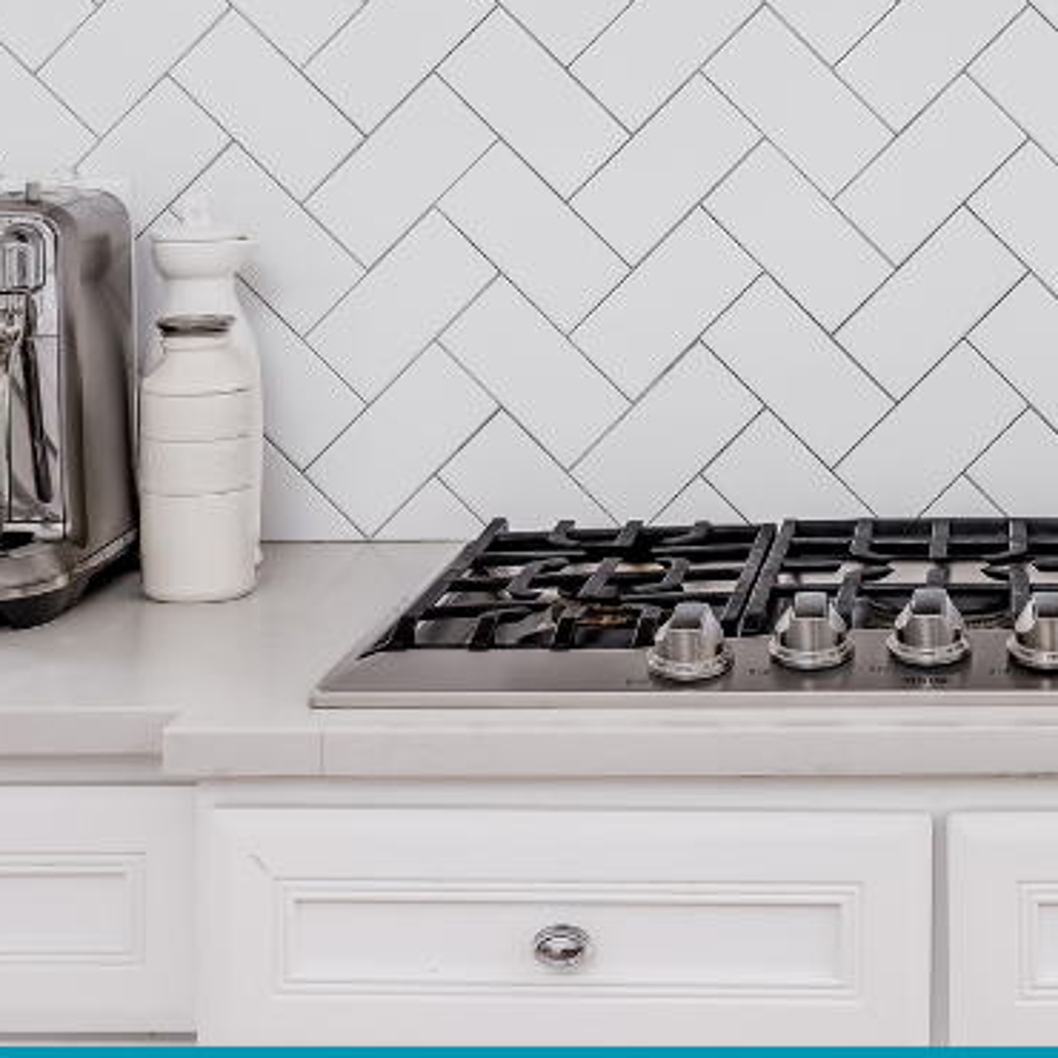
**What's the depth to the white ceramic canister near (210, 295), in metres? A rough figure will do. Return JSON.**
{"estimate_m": 2.08}

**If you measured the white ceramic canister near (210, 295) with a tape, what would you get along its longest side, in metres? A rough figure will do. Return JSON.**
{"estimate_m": 0.28}

